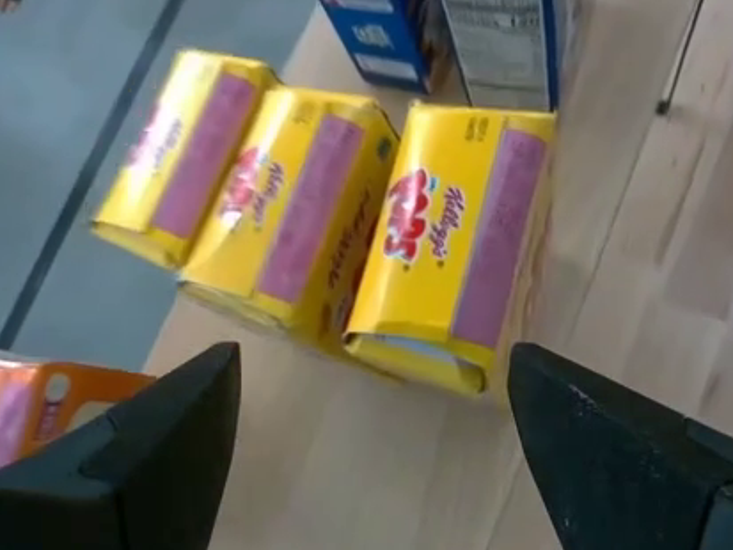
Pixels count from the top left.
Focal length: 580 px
Q: Is the gap between the camera and the orange box @ x=7, y=412 smaller than 15 inches?
A: Yes.
Q: Please tell me the depth of point x=536, y=78 as seen from the camera. (in inches) Roughly is fine.
A: 9 inches.
Q: For this photo, is point x=552, y=43 or point x=236, y=265 closer to the camera?
A: Point x=236, y=265.
